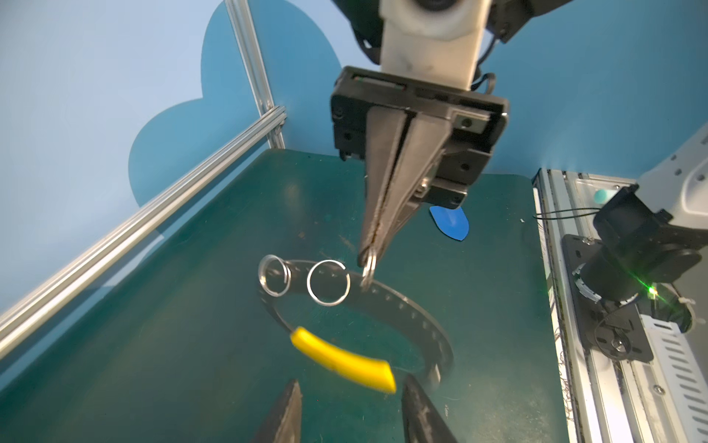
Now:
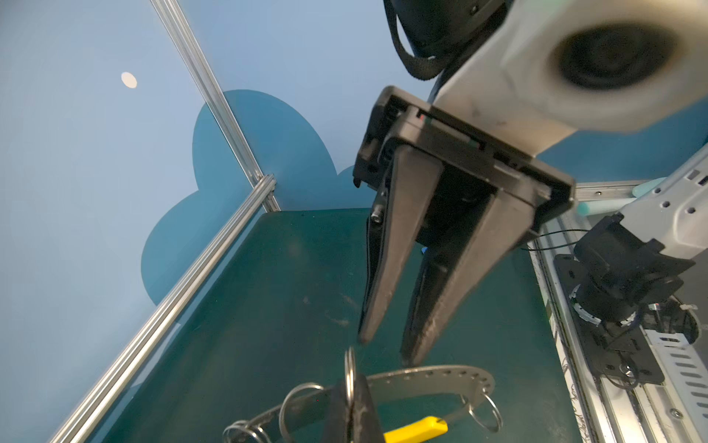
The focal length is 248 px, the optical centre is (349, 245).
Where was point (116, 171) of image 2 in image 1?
[110, 41]
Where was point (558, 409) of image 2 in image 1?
[544, 371]
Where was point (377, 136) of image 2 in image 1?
moved
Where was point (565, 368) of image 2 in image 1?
[557, 336]
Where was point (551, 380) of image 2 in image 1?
[541, 345]
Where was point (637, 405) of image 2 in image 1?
[621, 379]
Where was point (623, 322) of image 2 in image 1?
[622, 302]
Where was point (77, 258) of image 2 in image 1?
[55, 126]
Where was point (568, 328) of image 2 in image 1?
[566, 303]
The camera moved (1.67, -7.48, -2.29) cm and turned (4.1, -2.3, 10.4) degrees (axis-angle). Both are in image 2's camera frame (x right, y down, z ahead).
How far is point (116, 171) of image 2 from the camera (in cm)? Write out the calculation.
In image 1: (110, 41)
Lens distortion: small, but non-square pixels can throw off triangulation
Depth ≈ 44.8 cm
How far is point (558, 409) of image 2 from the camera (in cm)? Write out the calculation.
In image 1: (544, 371)
Lens distortion: small, but non-square pixels can throw off triangulation
Depth ≈ 32.1 cm
